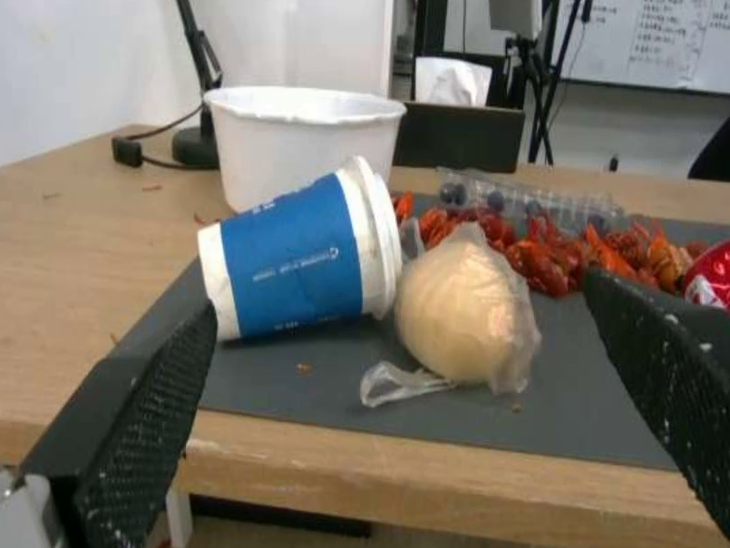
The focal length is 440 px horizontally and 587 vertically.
Q: Looking at this photo, what's the depth of the wrapped wad at (x=460, y=310)?
a: 26.3 cm b: 17.2 cm c: 11.2 cm
A: a
Q: The blue paper cup at (x=300, y=250) is how far from the camera?
a: 27.8 cm b: 15.4 cm c: 90.7 cm d: 50.2 cm
A: a
Q: How much more remote from the camera is the point at (x=431, y=281) than the point at (x=655, y=350)?
a: 11.3 cm b: 18.2 cm
A: b
Q: Guess how far the point at (x=632, y=78) is from the lens.
a: 238.8 cm b: 365.6 cm c: 101.9 cm d: 156.0 cm
A: a
Q: Estimate the camera's range to the point at (x=107, y=31).
a: 159.4 cm b: 80.1 cm c: 40.3 cm
A: b
